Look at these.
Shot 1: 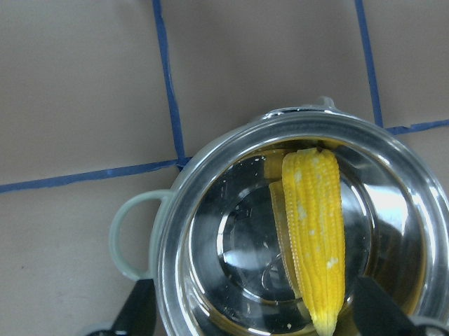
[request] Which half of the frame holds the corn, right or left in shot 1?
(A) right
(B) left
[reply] (A)
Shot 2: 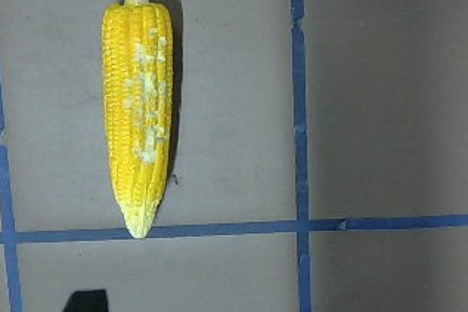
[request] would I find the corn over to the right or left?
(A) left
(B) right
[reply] (A)
